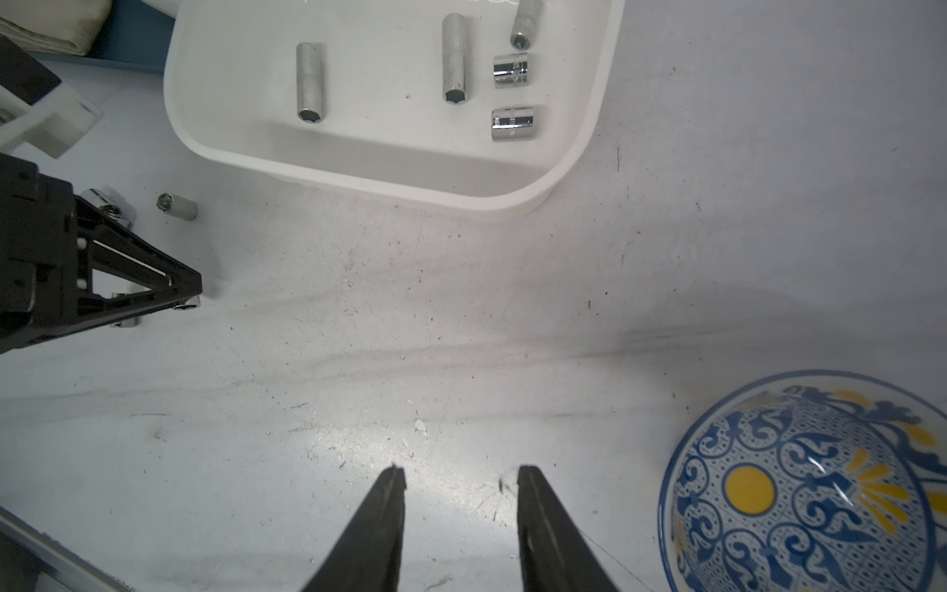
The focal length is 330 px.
> Tell me whether the boxed sockets at x=309, y=81 is above or below the gripper axis in the wrist view, and how far.
up: 4.3 inches
> In image space from the wrist cam, does the gripper go up or down toward the patterned plate at x=800, y=487?
down
> How much approach distance remains between the fingertips and the boxed sockets at x=309, y=81?
8.4 inches
> Distance from the jaw tips to the patterned plate at x=800, y=487 along the approach axis?
1.9 inches
> lateral delta fingertips to the boxed sockets at x=309, y=81
left: 4.4 inches
> Should the end effector go left or right so it's aligned with the patterned plate at x=800, y=487?
right
